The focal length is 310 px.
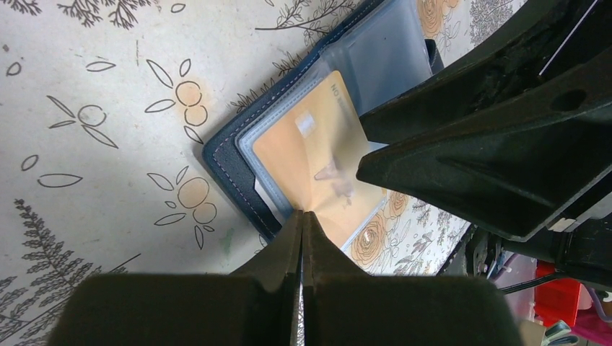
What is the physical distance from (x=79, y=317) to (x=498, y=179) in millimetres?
142

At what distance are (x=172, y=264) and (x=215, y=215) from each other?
0.024m

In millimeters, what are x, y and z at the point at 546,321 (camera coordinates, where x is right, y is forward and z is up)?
(581, 746, -353)

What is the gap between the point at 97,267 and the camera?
0.326 feet

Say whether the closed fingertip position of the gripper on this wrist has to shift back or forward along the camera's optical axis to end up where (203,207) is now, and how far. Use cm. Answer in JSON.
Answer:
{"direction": "back", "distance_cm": 2.7}

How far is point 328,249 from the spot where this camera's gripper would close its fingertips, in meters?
0.055

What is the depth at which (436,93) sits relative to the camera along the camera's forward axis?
0.150 m

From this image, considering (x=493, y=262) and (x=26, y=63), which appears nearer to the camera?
(x=26, y=63)

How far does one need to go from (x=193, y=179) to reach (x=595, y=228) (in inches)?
15.52

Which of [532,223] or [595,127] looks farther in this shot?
[532,223]

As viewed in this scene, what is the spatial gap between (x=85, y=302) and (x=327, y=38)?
0.148m

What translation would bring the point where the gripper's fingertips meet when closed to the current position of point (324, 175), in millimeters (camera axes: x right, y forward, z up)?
(10, 3, 19)

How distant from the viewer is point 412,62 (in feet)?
0.588

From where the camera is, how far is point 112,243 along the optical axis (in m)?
0.102

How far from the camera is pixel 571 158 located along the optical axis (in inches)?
4.62

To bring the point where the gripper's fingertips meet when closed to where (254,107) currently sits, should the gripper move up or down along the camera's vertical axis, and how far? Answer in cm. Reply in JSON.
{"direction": "up", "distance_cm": 4.7}

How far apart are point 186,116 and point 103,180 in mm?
35

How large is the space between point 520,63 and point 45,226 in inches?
7.48

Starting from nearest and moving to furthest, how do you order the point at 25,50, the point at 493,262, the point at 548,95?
1. the point at 25,50
2. the point at 548,95
3. the point at 493,262

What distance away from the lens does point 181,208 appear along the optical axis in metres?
0.116

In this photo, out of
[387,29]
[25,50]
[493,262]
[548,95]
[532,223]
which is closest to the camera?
[25,50]

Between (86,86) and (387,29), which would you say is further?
(387,29)

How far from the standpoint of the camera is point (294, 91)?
0.133 m

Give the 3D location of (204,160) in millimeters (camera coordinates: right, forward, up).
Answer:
(-40, 119, 6)

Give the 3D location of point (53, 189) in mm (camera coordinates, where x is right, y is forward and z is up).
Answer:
(-74, 89, -4)

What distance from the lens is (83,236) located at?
0.313 ft

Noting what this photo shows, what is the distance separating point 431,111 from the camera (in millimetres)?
156
